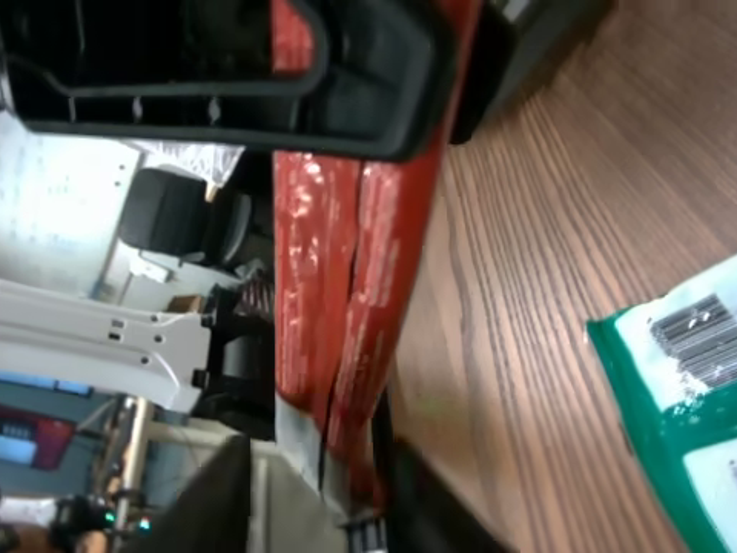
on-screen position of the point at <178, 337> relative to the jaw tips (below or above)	above
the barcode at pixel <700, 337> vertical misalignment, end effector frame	down by 0.044 meters
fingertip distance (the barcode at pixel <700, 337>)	0.209 meters
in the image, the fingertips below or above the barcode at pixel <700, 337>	below
